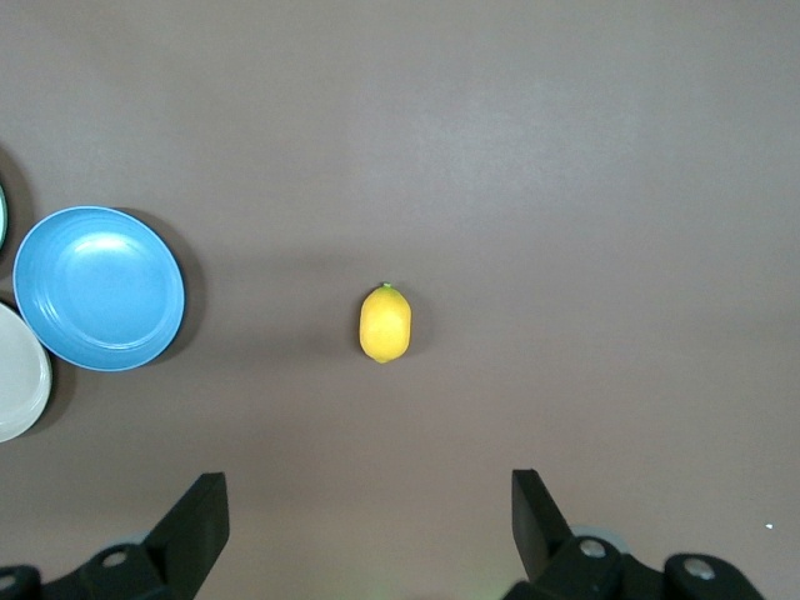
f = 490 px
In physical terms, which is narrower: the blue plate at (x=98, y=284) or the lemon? lemon
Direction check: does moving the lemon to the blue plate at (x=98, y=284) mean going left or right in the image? left
